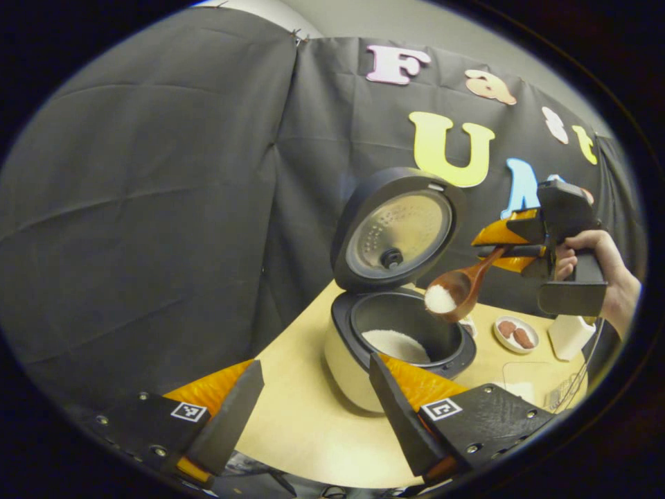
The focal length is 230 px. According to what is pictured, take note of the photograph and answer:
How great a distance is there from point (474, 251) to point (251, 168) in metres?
0.913

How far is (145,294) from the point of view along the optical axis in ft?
1.474

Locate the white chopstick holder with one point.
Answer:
(569, 336)

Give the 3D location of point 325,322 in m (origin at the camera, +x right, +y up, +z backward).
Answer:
(-0.015, -0.218, -0.554)

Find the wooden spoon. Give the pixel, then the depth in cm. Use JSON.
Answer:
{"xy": [456, 294], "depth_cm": 26.6}

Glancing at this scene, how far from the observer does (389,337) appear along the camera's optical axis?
16.09 inches

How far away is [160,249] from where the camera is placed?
0.485 metres

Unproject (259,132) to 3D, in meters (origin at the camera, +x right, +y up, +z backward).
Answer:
(-0.264, 0.504, -0.690)

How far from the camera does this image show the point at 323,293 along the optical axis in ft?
2.306

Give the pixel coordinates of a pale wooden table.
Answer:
(300, 423)

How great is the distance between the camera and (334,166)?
0.808m

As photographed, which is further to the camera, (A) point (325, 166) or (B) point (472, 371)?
(A) point (325, 166)

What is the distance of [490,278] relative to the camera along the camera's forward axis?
73.0cm

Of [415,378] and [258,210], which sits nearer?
[415,378]

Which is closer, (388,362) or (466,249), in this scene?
(388,362)

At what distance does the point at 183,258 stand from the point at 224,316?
12.98 inches

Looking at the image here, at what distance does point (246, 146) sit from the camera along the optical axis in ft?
2.191

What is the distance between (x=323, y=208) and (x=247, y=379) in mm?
810

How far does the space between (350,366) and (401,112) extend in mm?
926

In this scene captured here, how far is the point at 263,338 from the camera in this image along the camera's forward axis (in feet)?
3.296
